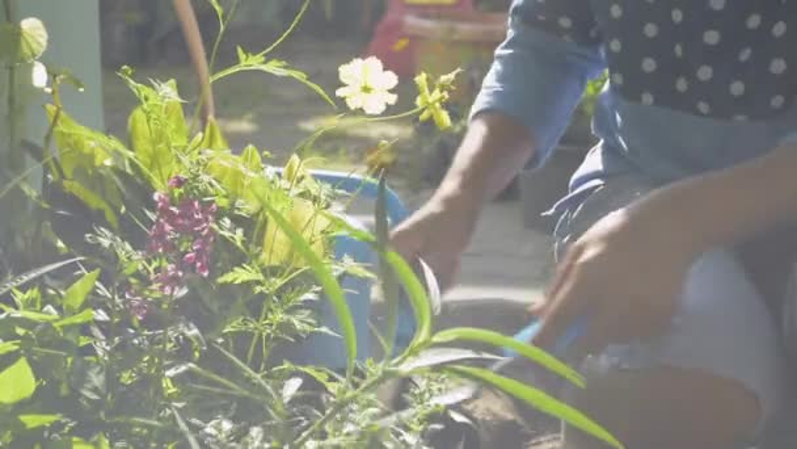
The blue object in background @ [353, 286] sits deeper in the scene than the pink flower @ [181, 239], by 0.59 metres.
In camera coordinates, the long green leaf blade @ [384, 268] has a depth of 1.71 metres.
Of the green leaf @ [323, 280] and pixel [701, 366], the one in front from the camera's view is the green leaf @ [323, 280].
